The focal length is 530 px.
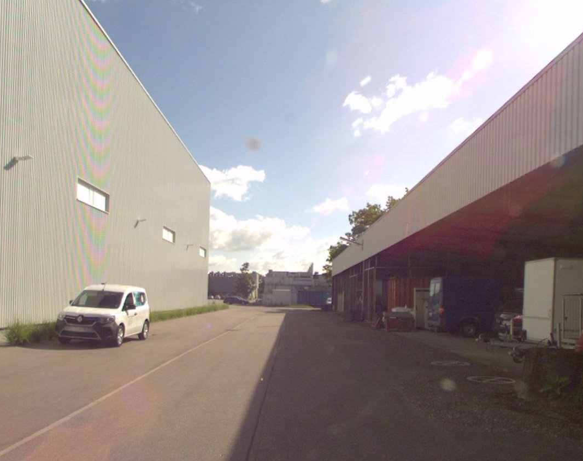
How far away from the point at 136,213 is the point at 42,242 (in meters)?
12.6

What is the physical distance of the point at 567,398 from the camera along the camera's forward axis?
7.44m

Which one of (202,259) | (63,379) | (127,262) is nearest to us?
(63,379)

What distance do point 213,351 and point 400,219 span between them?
11.5 m

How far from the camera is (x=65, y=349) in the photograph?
13.3 meters

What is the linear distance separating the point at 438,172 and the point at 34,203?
47.3ft

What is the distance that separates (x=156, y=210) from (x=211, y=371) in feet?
92.6

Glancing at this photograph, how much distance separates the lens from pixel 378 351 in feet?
49.3

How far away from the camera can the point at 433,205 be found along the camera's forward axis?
17.8 metres

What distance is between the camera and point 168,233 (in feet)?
136

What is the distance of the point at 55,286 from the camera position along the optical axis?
2096cm

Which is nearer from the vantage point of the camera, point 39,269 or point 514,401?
point 514,401

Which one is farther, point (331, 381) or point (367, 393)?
point (331, 381)

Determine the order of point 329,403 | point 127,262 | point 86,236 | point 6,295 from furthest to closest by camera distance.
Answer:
1. point 127,262
2. point 86,236
3. point 6,295
4. point 329,403

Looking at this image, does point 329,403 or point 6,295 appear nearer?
point 329,403

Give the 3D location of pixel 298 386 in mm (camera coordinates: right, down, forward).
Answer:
(68, 2651, 8875)

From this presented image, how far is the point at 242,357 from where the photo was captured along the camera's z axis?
13.2 meters

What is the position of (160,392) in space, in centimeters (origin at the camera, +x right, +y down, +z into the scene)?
(-217, 262, 824)

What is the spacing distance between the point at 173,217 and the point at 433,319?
87.2ft

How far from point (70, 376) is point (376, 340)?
11539 mm

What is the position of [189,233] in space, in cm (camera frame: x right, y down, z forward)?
(-988, 41, 4930)

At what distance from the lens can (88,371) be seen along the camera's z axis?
10225 millimetres

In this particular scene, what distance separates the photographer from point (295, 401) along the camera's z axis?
7587 millimetres
